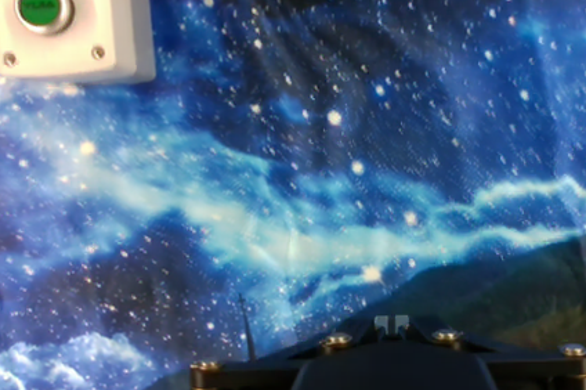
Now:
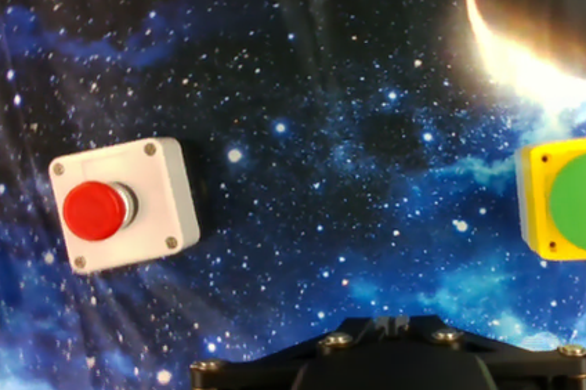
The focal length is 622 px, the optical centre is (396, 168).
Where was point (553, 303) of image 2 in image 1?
out of view
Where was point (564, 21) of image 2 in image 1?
out of view
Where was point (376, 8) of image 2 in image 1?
out of view
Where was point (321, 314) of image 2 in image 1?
[486, 43]
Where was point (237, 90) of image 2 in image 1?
out of view
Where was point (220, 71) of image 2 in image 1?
out of view
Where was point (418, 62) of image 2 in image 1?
out of view
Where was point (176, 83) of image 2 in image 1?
out of view
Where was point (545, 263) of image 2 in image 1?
out of view
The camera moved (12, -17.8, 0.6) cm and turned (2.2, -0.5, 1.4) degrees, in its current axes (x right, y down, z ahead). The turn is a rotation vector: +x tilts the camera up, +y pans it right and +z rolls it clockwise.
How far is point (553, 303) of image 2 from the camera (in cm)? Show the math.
In image 1: out of view, so can't triangulate
Depth by eye ≈ 44.4 cm
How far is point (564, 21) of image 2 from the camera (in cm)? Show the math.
In image 1: out of view, so can't triangulate
Depth by eye ≈ 44.5 cm
